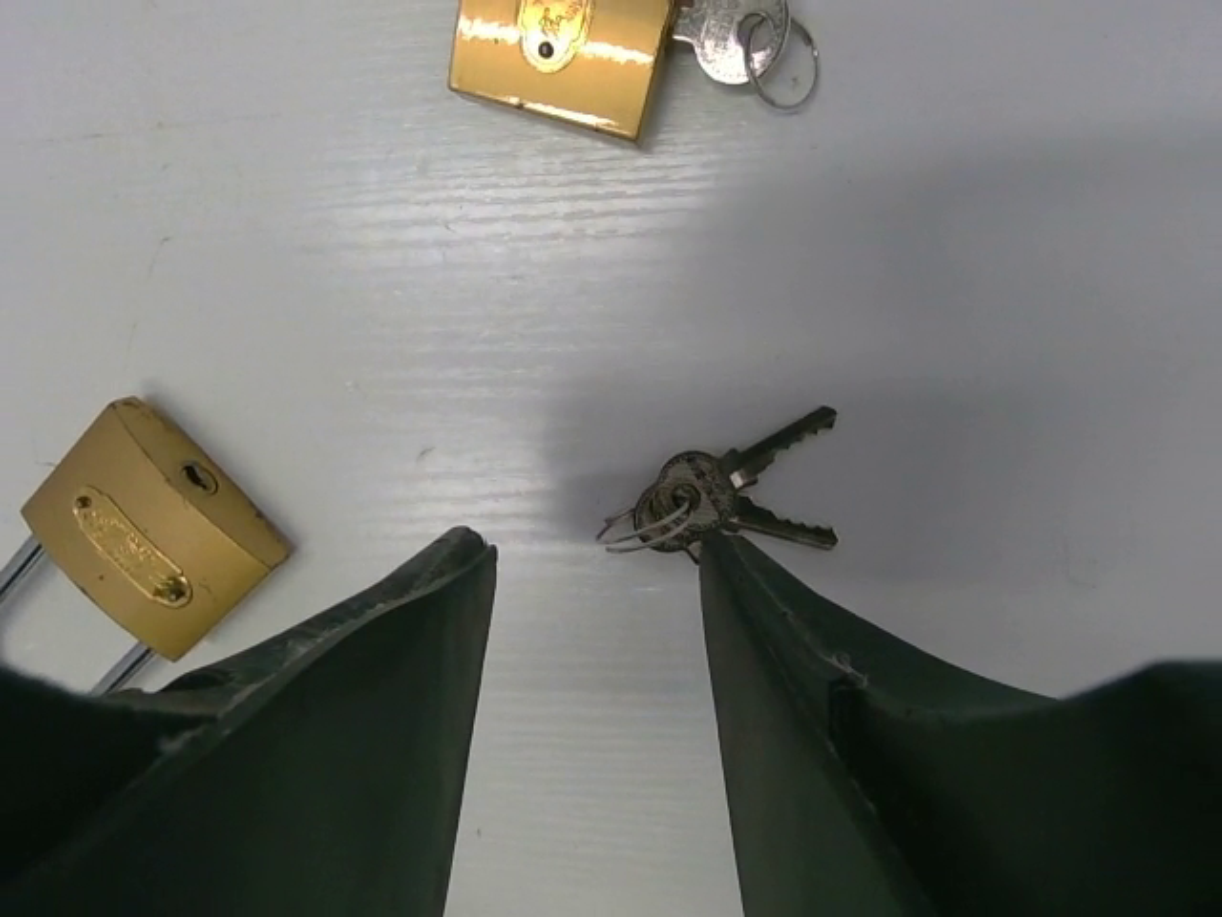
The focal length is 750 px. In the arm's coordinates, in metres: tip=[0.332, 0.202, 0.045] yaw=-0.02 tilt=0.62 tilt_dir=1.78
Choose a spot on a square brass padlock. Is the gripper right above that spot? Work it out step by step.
Square brass padlock: pixel (575, 62)
Spot straight below the gripper: (617, 495)
Gap right in the image ≈ -0.007 m
Gap up in the image ≈ 0.092 m
Image right, in the arm's axes = (cos(yaw), sin(yaw)) = (cos(-0.02), sin(-0.02)) = (1.000, -0.020)
Image up, in the arm's axes = (-sin(yaw), cos(yaw)) = (0.020, 1.000)
Move = gap right × image right + gap up × image up = -0.007 × (1.000, -0.020) + 0.092 × (0.020, 1.000) = (-0.005, 0.092) m
Target = tip + move = (0.332, 0.202) + (-0.005, 0.092) = (0.327, 0.294) m
Length of the move = √((-0.005)² + 0.092²) = 0.092 m
Lined up (within 0.02 m)? 0.092 ≥ 0.02, so no
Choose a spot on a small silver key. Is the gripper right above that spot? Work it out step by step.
Small silver key: pixel (718, 42)
Spot straight below the gripper: (617, 495)
Gap right in the image ≈ 0.020 m
Gap up in the image ≈ 0.096 m
Image right, in the arm's axes = (cos(yaw), sin(yaw)) = (cos(-0.02), sin(-0.02)) = (1.000, -0.020)
Image up, in the arm's axes = (-sin(yaw), cos(yaw)) = (0.020, 1.000)
Move = gap right × image right + gap up × image up = 0.020 × (1.000, -0.020) + 0.096 × (0.020, 1.000) = (0.022, 0.096) m
Target = tip + move = (0.332, 0.202) + (0.022, 0.096) = (0.354, 0.298) m
Length of the move = √(0.022² + 0.096²) = 0.098 m
Lined up (within 0.02 m)? 0.098 ≥ 0.02, so no
